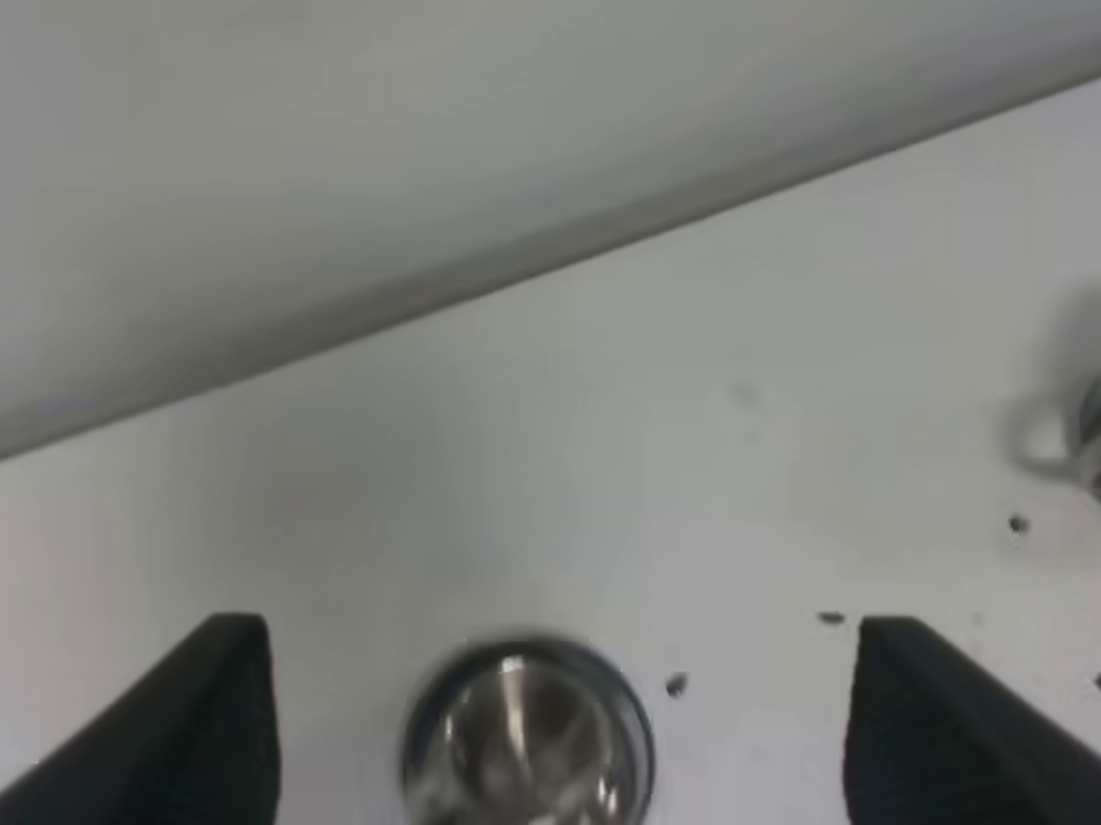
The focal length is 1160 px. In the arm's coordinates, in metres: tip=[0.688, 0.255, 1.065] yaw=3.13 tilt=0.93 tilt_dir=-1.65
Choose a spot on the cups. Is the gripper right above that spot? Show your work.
Cups: at (523, 745)
Where the gripper would land: below the picture
Error right in the picture ~ 0.017 m
Error up in the picture ~ 0.059 m
Picture right, in the arm's axes = (cos(yaw), sin(yaw)) = (cos(3.13), sin(3.13)) = (-1.000, 0.012)
Picture up, in the arm's axes = (-sin(yaw), cos(yaw)) = (-0.012, -1.000)
Move = error right * picture right + error up * picture up = 0.017 * (-1.000, 0.012) + 0.059 * (-0.012, -1.000) = (-0.018, -0.059) m
Target = tip + move = (0.688, 0.255) + (-0.018, -0.059) = (0.670, 0.196) m
Length of the move = sqrt((-0.018)**2 + (-0.059)**2) = 0.062 m
Lined up (within 0.02 m)? 0.062 >= 0.02, so no
